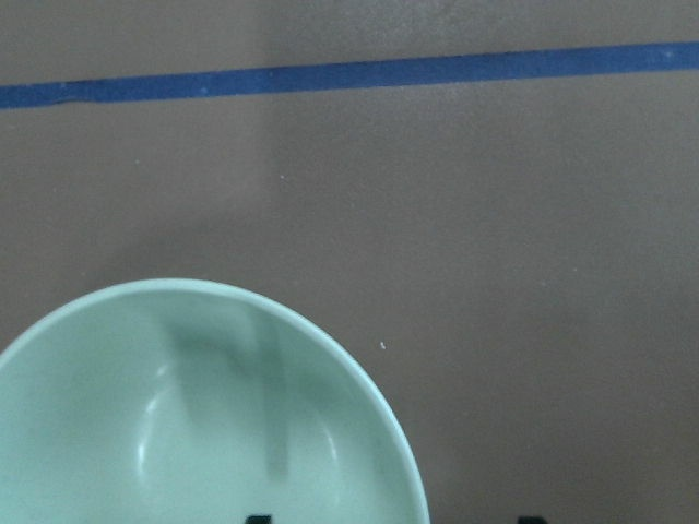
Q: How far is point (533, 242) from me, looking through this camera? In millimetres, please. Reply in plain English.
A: Point (533, 242) appears at a camera distance of 178 millimetres.
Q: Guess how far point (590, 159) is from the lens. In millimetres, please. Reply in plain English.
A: The z-distance from the camera to point (590, 159) is 177 millimetres.
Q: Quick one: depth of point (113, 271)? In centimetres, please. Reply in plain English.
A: The z-distance from the camera to point (113, 271) is 19.6 centimetres.
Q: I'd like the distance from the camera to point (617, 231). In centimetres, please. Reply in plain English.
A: The depth of point (617, 231) is 17.5 centimetres.
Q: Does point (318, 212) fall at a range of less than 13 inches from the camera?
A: Yep.
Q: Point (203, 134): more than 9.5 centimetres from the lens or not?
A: Yep.
